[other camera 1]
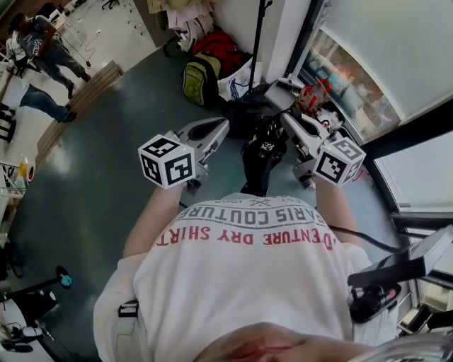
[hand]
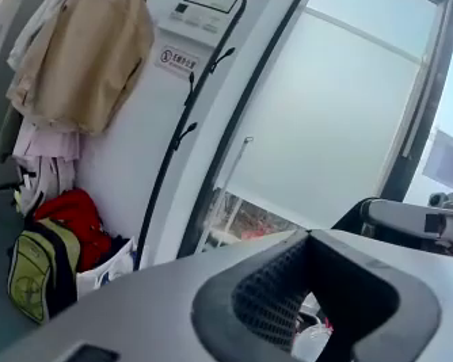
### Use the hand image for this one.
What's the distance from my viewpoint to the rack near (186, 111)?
0.89 metres

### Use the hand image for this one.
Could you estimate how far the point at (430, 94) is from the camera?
0.90 metres

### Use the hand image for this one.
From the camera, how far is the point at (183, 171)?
1.25 metres

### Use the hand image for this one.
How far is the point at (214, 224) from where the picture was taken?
1.77 metres

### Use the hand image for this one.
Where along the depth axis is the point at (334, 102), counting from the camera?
1.25 metres

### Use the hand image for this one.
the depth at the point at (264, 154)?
1.50 metres

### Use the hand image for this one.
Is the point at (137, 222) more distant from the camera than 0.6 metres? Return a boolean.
True

